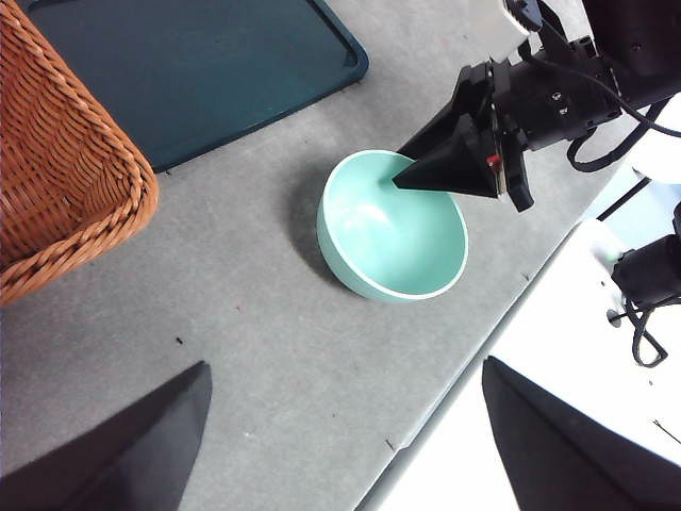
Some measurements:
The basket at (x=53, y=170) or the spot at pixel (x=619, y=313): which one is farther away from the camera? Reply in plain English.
The farther one is the spot at pixel (x=619, y=313).
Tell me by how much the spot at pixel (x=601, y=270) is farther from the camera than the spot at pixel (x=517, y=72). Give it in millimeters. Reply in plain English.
By about 199mm.
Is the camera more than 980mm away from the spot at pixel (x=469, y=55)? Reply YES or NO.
NO
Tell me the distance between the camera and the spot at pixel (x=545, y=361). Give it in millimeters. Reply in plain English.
432mm from the camera.
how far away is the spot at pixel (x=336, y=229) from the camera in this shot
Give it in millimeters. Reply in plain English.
390mm from the camera.
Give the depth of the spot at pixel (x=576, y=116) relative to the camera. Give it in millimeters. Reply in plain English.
It's about 300mm away.
